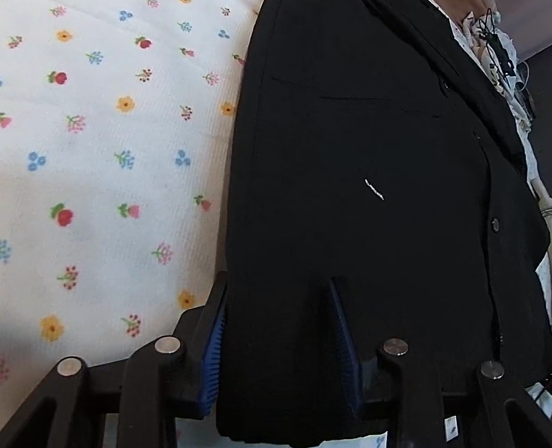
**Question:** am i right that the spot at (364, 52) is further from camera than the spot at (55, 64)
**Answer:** yes

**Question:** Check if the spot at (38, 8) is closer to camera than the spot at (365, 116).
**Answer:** yes

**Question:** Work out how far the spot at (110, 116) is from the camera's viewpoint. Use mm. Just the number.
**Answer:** 103

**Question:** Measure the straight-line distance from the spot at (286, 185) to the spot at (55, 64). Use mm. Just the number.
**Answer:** 104

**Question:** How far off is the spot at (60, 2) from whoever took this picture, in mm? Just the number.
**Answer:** 97

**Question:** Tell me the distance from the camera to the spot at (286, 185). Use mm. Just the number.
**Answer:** 131

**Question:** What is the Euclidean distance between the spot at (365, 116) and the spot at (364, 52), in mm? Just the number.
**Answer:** 73

